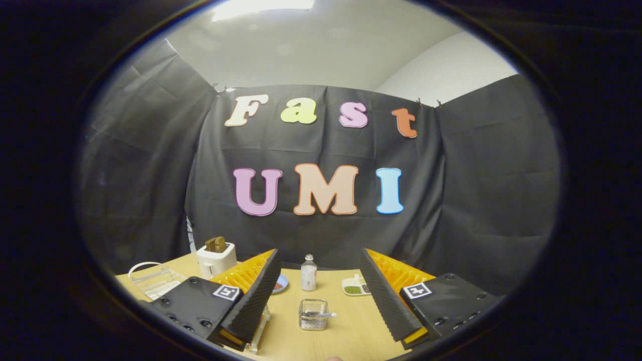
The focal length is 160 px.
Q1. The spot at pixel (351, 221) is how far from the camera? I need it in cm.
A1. 91.3

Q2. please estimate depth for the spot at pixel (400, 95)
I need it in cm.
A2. 200.1

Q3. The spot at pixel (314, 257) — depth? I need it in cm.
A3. 87.0

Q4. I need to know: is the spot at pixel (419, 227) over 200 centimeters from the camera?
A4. no

